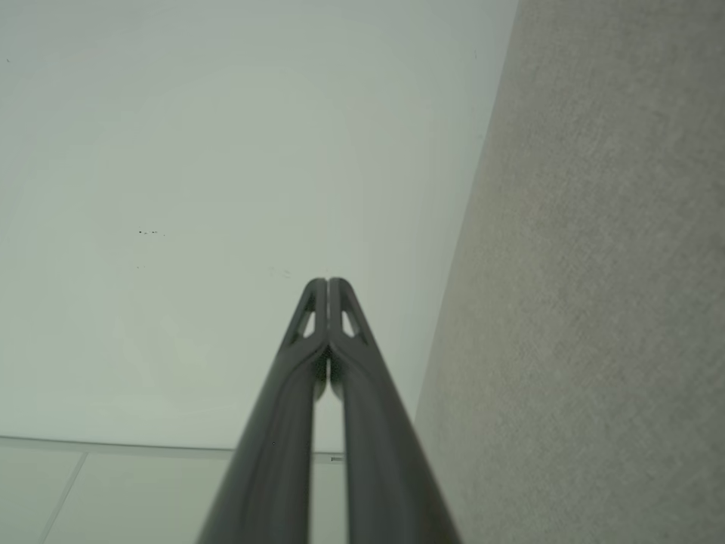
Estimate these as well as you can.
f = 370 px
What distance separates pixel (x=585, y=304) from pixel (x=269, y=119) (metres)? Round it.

0.48 m

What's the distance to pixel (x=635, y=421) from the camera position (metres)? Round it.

0.18 m

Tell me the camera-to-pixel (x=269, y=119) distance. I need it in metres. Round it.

0.53 m

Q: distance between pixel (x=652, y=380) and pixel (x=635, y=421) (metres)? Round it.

0.02 m

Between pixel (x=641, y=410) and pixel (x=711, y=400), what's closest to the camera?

pixel (x=711, y=400)

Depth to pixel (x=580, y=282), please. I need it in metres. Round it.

0.21 m

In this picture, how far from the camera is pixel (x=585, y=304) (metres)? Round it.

0.21 m

